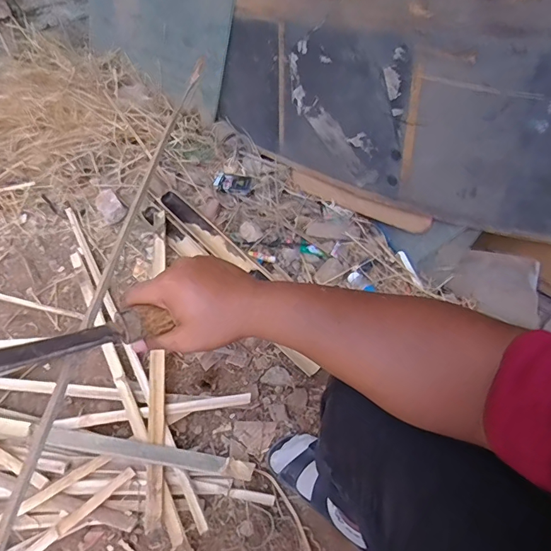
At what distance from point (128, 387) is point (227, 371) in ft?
0.665

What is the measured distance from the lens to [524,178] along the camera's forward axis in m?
0.790

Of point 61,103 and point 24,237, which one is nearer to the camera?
point 24,237

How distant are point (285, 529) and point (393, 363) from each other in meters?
0.530

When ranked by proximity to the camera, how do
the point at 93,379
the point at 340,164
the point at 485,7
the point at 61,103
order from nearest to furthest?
the point at 485,7 → the point at 93,379 → the point at 340,164 → the point at 61,103

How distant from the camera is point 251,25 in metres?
1.135

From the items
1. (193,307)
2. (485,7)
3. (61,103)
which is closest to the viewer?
(193,307)

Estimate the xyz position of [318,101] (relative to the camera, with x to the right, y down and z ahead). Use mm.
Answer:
(110, -439, 1039)

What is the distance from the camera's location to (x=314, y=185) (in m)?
1.175

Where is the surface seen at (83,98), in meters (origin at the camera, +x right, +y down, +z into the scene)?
(-0.604, -0.560, 1.348)

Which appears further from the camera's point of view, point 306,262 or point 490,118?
point 306,262

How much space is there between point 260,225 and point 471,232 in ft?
1.758

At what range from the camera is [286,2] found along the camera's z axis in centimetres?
98.7

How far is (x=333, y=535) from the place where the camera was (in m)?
0.740

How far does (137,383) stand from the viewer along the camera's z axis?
884mm

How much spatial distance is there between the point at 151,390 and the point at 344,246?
0.572m

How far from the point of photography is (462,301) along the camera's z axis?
1.022 m

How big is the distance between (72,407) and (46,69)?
1.120 meters

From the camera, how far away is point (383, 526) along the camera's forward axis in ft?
1.304

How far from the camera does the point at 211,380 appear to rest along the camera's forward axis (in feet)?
3.020

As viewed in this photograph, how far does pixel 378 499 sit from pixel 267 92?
3.598ft

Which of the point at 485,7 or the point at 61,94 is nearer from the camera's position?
the point at 485,7

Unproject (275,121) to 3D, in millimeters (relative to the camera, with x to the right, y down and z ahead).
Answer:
(1, -450, 1218)
